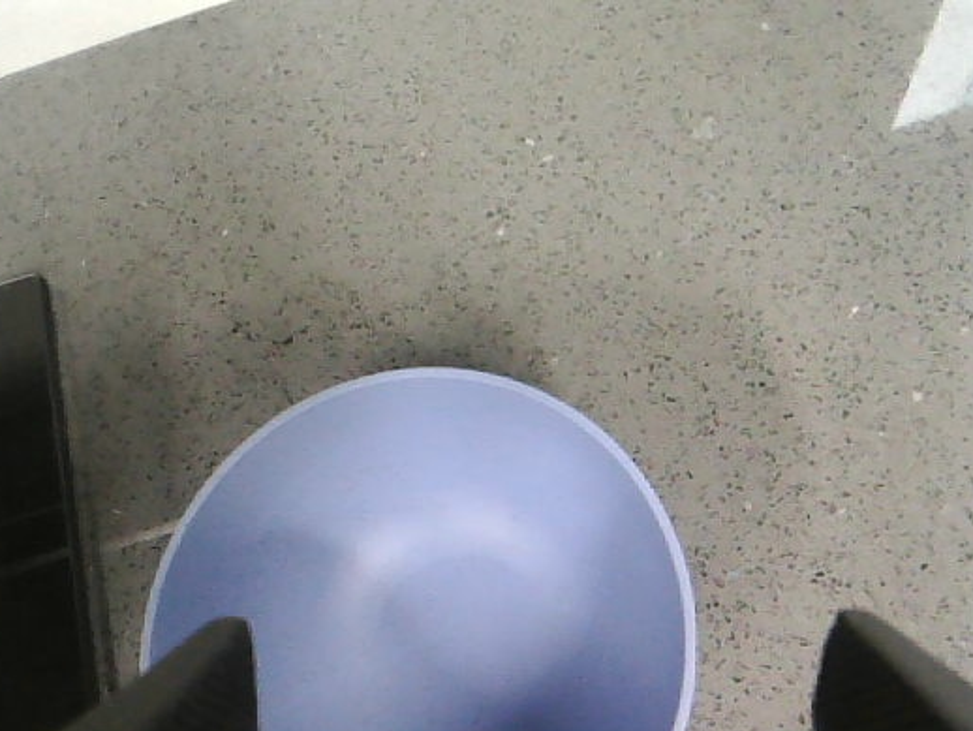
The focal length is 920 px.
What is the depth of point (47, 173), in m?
0.400
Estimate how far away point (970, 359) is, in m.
0.329
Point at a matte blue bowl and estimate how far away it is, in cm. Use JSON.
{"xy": [453, 568], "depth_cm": 31.8}
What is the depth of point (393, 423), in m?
0.285
